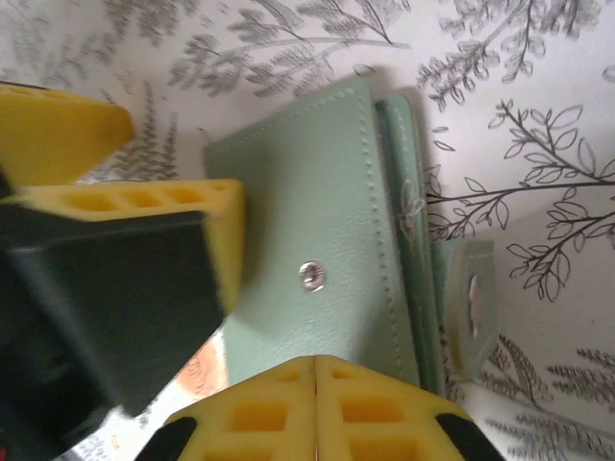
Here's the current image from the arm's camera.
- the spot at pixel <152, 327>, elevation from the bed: 2.1 in
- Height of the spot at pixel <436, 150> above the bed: 0.0 in
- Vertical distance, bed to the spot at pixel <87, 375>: 2.5 in
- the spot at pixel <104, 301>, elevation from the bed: 2.6 in
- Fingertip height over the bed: 1.1 in
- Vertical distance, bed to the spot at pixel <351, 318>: 0.6 in
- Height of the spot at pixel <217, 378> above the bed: 0.0 in
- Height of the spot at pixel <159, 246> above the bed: 2.2 in
